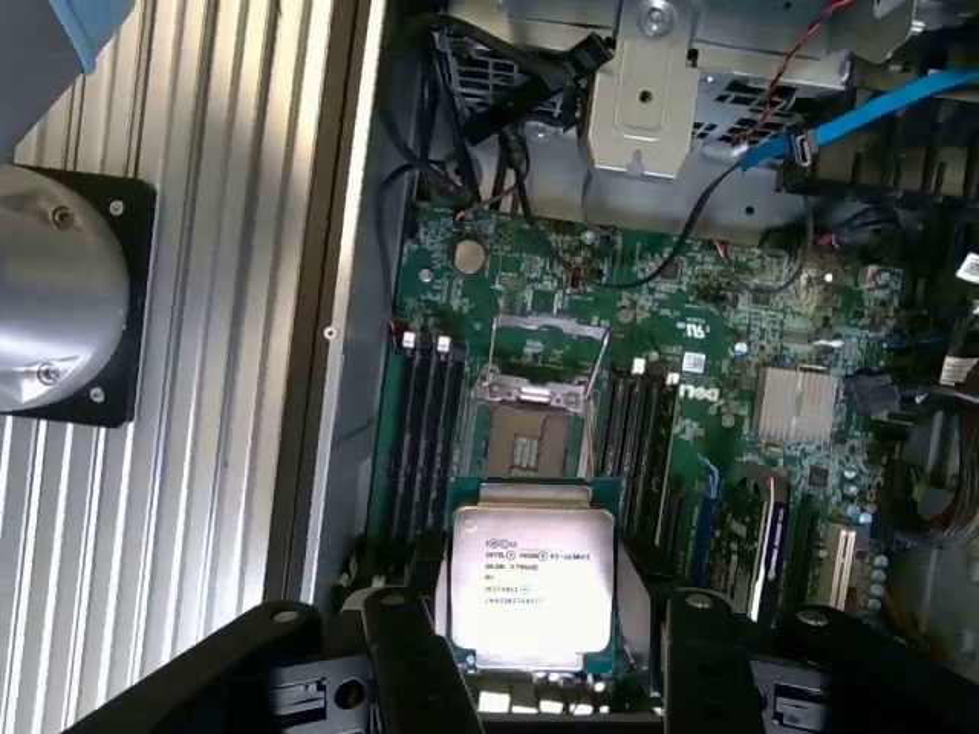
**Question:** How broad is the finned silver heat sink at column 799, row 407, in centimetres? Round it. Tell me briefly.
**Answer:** About 5 centimeters.

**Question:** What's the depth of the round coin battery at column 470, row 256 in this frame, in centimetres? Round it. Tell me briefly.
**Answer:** Estimated at 36 centimeters.

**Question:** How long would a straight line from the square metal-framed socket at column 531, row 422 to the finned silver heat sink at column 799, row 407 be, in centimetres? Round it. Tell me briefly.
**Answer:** About 16 centimeters.

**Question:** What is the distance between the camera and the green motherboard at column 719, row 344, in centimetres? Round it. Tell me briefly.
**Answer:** Around 37 centimeters.

